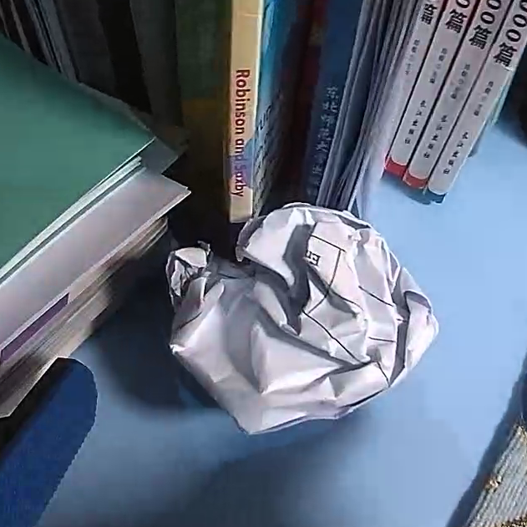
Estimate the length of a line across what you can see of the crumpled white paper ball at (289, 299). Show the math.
Real span ≈ 4.6 cm
Endpoints: (256, 218), (338, 417)
Span in pixels = √((338 - 256)² + (417 - 218)²) = 215 px
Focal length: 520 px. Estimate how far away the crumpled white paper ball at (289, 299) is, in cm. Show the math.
Depth = focal length · real span / span in pixels = 520 · 4.6 / 215 = 11.1 cm
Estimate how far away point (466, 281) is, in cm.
16.7
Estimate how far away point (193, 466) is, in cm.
11.7
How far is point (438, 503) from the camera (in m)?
0.12
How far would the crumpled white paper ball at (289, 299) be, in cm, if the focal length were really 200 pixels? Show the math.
Depth = focal length · real span / span in pixels = 200 · 4.6 / 215 = 4.3 cm
